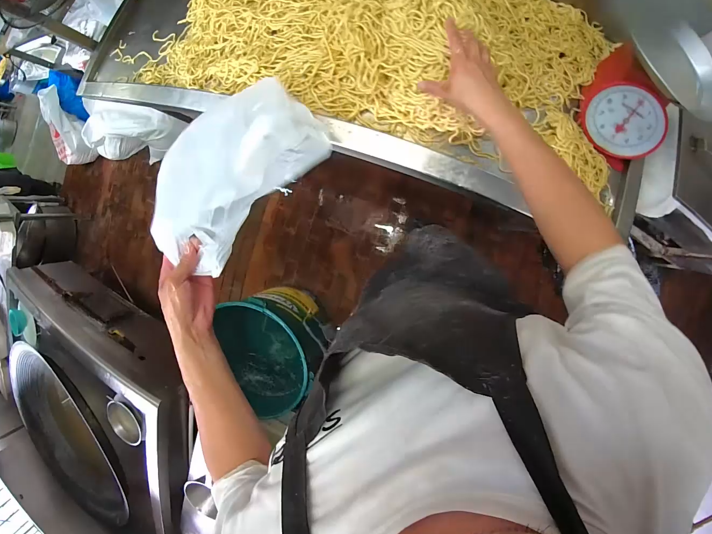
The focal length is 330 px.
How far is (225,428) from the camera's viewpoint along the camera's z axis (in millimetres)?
381

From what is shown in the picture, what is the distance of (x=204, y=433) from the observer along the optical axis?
38.3cm

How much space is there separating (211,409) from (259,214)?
1.281 metres

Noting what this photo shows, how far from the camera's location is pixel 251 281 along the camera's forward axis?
158.8 cm

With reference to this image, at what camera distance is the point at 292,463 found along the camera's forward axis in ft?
0.766

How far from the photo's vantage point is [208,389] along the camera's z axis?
0.384m

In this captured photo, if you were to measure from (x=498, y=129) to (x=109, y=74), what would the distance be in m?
1.157

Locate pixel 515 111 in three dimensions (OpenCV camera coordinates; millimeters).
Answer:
(199, -200, 353)

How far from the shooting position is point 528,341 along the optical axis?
0.761 feet

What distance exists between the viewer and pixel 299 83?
64.3 centimetres

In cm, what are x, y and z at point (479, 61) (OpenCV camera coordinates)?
(16.8, -29.0, 37.6)

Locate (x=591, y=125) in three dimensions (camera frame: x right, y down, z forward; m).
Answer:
(0.518, -0.319, 0.550)

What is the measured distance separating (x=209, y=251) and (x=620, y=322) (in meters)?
0.455

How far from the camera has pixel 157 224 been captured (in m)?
0.425

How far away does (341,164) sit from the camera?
1424mm
